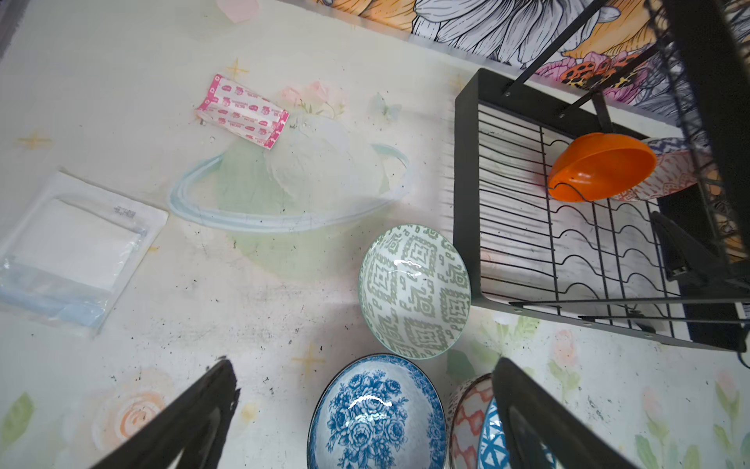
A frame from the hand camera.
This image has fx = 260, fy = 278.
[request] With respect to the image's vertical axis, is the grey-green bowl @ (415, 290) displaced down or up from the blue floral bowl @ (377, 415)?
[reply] up
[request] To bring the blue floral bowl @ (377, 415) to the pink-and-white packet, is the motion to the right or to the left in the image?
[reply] left
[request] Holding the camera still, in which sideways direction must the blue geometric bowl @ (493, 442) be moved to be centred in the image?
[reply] left
